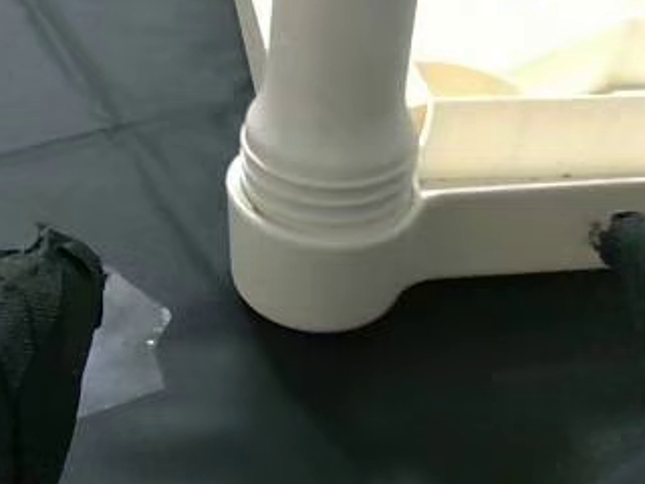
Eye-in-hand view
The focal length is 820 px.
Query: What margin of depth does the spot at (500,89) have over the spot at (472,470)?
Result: 5.3 cm
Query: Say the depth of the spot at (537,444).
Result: 21.7 cm
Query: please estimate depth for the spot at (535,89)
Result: 27.8 cm
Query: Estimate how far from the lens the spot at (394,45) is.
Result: 19.7 cm
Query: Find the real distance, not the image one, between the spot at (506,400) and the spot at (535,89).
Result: 10.9 cm
